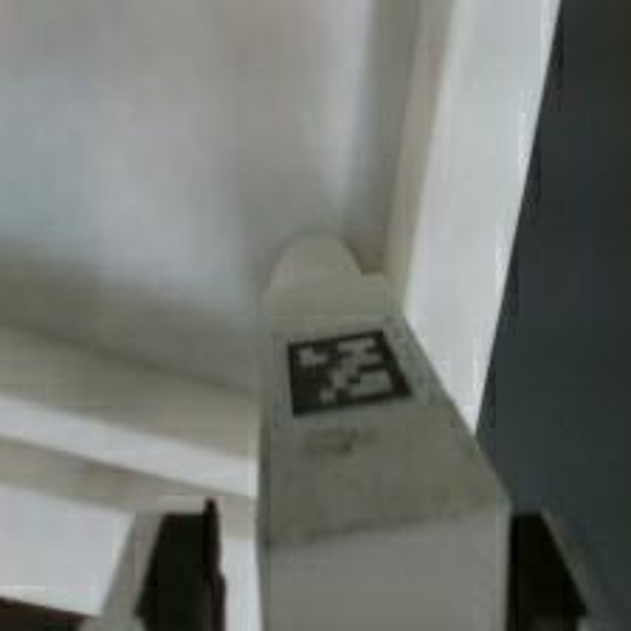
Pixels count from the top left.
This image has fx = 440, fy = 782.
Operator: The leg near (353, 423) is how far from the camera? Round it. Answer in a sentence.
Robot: The leg near (353, 423) appears at a camera distance of 7 cm.
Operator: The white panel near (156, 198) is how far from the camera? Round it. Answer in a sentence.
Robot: The white panel near (156, 198) appears at a camera distance of 13 cm.
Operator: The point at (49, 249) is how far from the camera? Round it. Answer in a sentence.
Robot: The point at (49, 249) appears at a camera distance of 13 cm.
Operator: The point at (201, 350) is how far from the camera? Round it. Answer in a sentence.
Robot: The point at (201, 350) appears at a camera distance of 14 cm.
